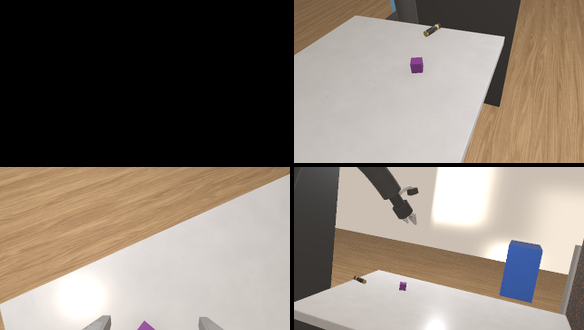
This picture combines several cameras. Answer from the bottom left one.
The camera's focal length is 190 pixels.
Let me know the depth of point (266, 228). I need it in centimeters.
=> About 44.9 centimeters
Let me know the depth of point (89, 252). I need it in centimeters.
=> About 111.8 centimeters
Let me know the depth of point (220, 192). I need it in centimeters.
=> About 129.6 centimeters
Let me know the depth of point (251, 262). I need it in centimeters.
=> About 41.3 centimeters
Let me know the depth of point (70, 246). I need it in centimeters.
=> About 113.6 centimeters
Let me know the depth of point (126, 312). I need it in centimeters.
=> About 37.3 centimeters
